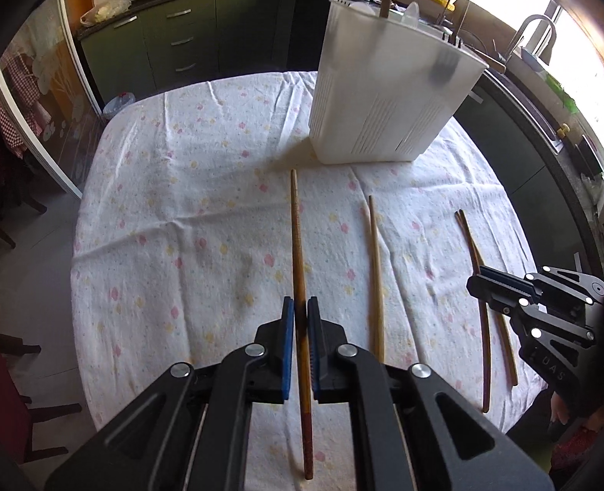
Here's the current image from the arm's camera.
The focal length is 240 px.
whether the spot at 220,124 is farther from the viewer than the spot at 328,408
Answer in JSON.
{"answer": true}
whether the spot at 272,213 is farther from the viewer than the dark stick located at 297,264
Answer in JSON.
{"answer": true}
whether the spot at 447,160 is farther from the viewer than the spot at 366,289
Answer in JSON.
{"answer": true}
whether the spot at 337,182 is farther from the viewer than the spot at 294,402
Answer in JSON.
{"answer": true}
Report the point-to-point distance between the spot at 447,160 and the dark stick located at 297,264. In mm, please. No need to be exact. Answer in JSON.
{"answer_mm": 279}
